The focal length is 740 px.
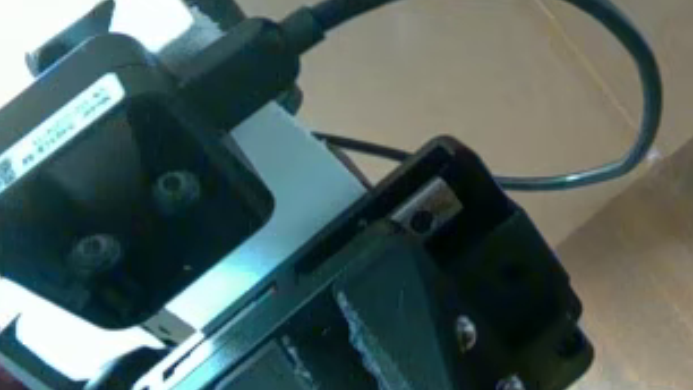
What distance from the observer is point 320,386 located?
0.503 ft

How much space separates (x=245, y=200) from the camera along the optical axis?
0.148m

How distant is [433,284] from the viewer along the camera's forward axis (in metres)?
0.151

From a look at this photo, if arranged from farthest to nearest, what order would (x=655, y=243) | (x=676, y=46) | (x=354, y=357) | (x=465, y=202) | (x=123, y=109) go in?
(x=676, y=46) > (x=655, y=243) > (x=465, y=202) > (x=354, y=357) > (x=123, y=109)

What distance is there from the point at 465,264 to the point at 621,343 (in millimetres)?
662

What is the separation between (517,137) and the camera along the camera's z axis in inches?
38.01

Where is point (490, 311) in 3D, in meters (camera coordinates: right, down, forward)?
(0.037, 0.030, 0.184)

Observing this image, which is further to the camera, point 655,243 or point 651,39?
point 651,39

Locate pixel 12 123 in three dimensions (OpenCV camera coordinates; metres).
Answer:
(-0.057, -0.012, 0.137)

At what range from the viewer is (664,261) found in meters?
0.809

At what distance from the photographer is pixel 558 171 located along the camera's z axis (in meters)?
0.979

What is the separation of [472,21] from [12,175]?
0.846m

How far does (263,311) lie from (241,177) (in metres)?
0.041

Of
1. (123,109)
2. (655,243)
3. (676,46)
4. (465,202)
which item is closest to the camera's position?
(123,109)

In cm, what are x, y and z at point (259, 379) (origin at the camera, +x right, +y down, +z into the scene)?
(-1.7, 3.8, 15.6)

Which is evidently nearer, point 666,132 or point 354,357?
point 354,357

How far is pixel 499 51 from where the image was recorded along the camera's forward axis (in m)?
0.927

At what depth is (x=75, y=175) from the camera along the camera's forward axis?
130 mm

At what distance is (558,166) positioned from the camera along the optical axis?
3.204ft

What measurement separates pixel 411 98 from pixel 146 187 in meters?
0.836

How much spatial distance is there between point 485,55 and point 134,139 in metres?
0.845

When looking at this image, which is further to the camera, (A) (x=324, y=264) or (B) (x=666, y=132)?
(B) (x=666, y=132)

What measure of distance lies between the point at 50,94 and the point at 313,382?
0.074 meters
